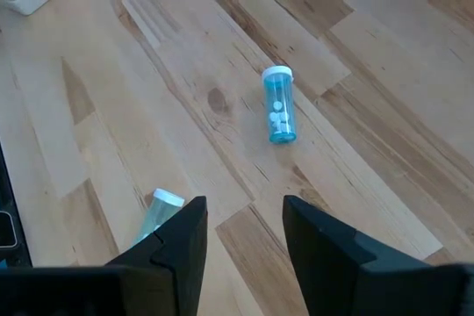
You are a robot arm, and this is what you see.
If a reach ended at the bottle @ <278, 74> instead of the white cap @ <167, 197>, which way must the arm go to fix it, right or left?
left

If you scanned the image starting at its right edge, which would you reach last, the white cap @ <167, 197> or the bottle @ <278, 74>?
the white cap

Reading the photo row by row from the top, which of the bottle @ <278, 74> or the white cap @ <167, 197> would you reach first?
the bottle

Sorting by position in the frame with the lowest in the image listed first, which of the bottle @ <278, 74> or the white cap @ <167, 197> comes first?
the white cap

